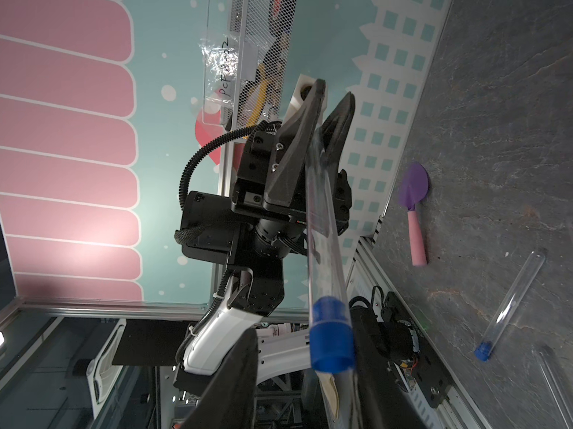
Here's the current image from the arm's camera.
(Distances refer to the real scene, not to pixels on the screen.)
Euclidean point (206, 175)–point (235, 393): 614 millimetres
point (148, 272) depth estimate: 735 millimetres
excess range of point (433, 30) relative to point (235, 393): 473 millimetres
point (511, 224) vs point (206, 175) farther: point (206, 175)
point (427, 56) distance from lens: 568 millimetres
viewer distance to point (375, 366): 74 millimetres
